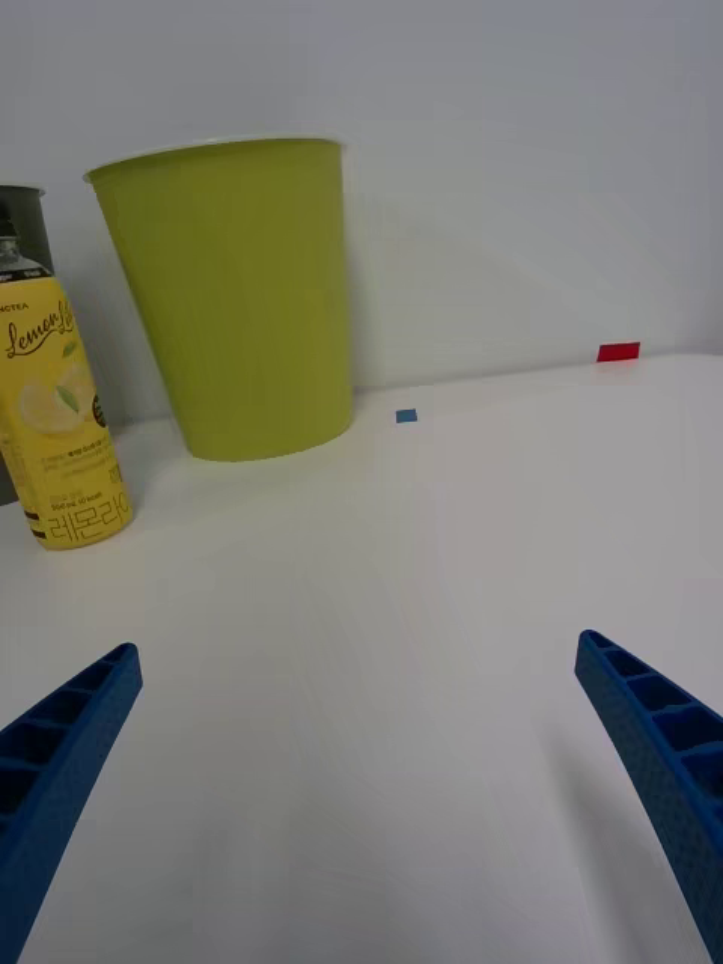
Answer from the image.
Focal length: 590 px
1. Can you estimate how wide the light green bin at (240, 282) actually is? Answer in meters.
Around 0.166 m, I'd say.
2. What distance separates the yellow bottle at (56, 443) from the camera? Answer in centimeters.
35.0 cm from the camera.
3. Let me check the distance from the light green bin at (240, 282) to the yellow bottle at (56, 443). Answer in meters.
It comes to 0.171 m.
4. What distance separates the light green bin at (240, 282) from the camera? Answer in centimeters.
That's 42.5 cm.
